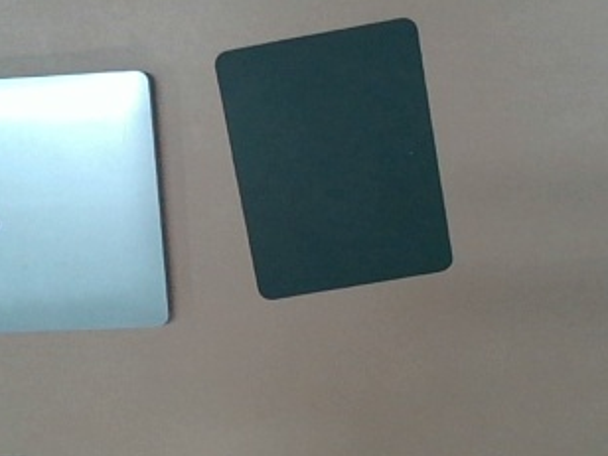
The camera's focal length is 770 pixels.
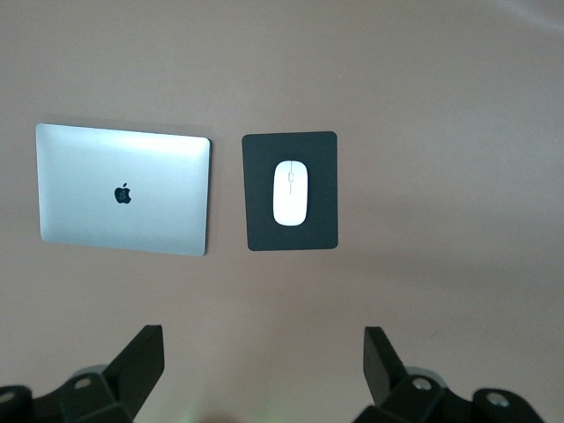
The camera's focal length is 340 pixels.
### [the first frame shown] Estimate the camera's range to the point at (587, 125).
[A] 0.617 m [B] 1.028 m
A

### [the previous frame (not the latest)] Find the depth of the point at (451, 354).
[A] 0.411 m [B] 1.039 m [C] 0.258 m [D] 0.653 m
D

